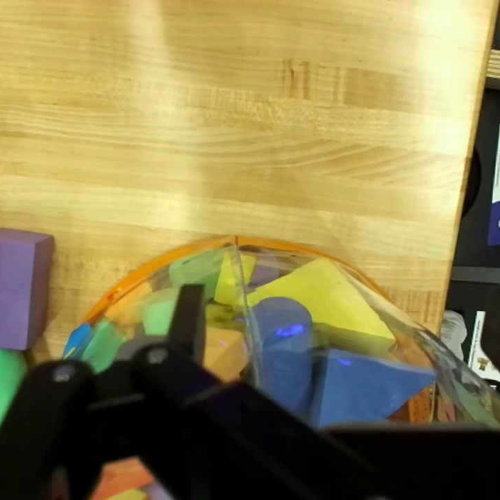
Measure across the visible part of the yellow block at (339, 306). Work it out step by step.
True size: about 7.8 cm
Endpoints: (279, 278), (389, 330)
Apparent size = sqrt((389 - 279)^2 + (330 - 278)^2) = 122 px
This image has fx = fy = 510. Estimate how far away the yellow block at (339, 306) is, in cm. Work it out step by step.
Distance = focal length * true size / apparent size = 510 * 7.8 / 122 = 32.6 cm
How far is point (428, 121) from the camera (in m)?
0.385
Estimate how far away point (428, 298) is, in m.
0.404
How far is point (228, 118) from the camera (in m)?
0.374
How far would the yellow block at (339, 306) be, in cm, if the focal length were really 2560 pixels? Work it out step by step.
Distance = focal length * true size / apparent size = 2560 * 7.8 / 122 = 163.7 cm
